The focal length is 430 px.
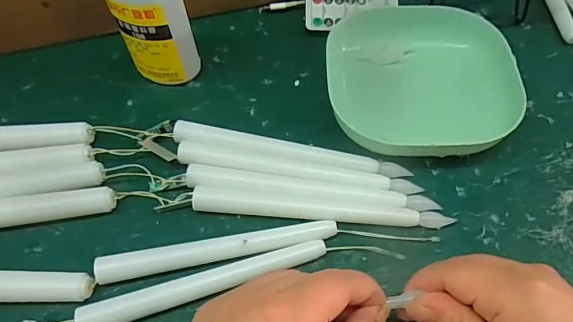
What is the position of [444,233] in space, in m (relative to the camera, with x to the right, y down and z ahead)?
(0.107, 0.049, 0.286)

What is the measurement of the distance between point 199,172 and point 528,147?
248 millimetres

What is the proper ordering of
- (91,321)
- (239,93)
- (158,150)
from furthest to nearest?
(239,93)
(158,150)
(91,321)

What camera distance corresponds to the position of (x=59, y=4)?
0.383 meters

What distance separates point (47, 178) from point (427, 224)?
0.866ft

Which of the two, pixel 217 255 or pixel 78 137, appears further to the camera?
pixel 78 137

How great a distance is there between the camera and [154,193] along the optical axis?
317 millimetres

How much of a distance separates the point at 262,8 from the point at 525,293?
0.341 metres

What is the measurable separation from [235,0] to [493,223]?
305mm

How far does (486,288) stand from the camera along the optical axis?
0.658ft

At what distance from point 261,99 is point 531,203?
22.0cm

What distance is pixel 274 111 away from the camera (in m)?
0.358

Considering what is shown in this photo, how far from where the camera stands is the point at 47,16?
0.389m

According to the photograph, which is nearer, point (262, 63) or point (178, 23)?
point (178, 23)

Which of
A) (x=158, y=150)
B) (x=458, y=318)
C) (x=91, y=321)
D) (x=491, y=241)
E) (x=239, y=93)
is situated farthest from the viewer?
(x=239, y=93)

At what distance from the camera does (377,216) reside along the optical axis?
0.950ft

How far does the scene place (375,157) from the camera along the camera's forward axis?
1.040 feet

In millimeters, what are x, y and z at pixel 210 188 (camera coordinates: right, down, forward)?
(-52, 19, 304)

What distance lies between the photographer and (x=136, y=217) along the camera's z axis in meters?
0.309

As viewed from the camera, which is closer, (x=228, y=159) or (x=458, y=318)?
(x=458, y=318)

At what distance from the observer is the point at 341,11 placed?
0.403 m

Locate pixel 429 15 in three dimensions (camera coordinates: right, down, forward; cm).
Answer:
(12.2, -12.3, 37.2)

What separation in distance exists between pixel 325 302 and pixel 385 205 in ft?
0.383
